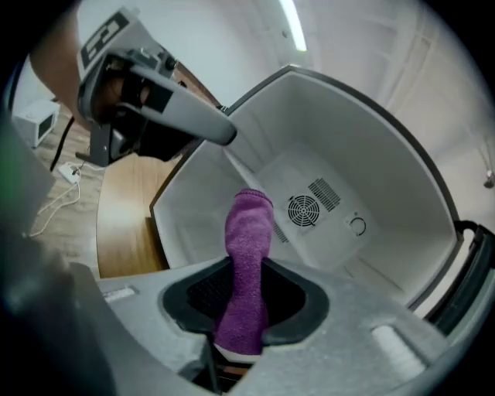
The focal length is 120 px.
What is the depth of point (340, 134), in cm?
16.7
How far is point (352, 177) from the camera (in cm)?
21.5
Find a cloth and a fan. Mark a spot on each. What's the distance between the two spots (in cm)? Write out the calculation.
Cloth: at (248, 247), depth ≈ 10.0 cm
Fan: at (303, 208), depth ≈ 28.3 cm
Offset in the image plane ≈ 14.4 cm
Depth offset = 28.3 - 10.0 = 18.3 cm
Straight-line distance = √(offset in the image plane² + depth offset²) = √(14.4² + 18.3²) = 23.3 cm
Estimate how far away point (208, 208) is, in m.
0.366
